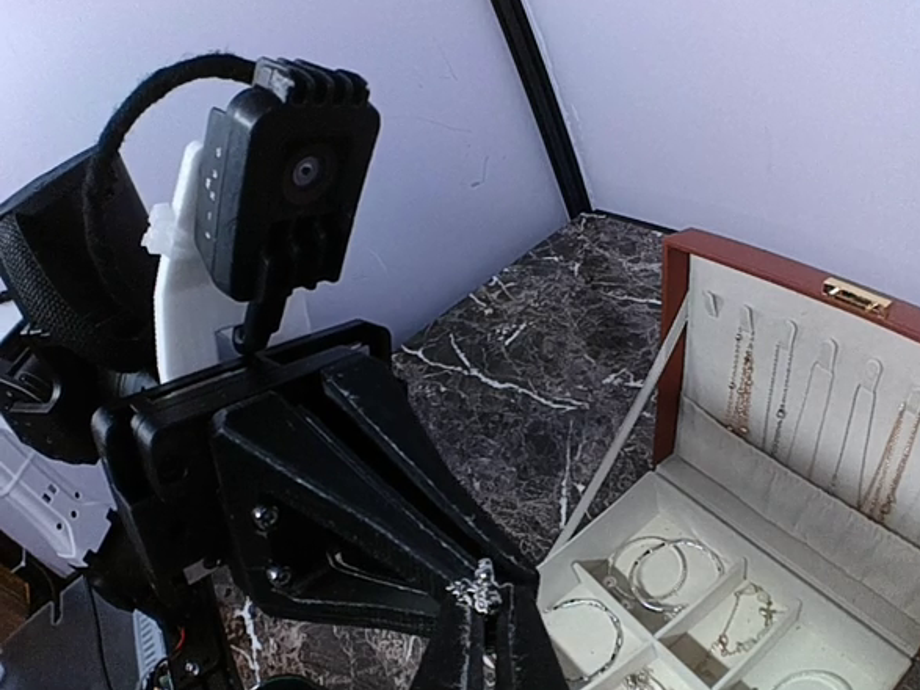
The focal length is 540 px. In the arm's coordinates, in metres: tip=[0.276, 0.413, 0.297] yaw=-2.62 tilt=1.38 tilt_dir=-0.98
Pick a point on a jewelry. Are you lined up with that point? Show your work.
Jewelry: pixel (660, 565)
Spot straight below the gripper: (488, 609)
Gap right in the image ≈ 0.036 m
Gap up in the image ≈ 0.139 m
Image right, in the arm's axes = (cos(yaw), sin(yaw)) = (cos(-2.62), sin(-2.62)) = (-0.867, -0.498)
Image up, in the arm's axes = (-sin(yaw), cos(yaw)) = (0.498, -0.867)
Move = gap right × image right + gap up × image up = 0.036 × (-0.867, -0.498) + 0.139 × (0.498, -0.867) = (0.038, -0.138) m
Target = tip + move = (0.276, 0.413) + (0.038, -0.138) = (0.314, 0.275) m
Length of the move = √(0.038² + (-0.138)²) = 0.143 m
Lined up (within 0.02 m)? 0.143 ≥ 0.02, so no
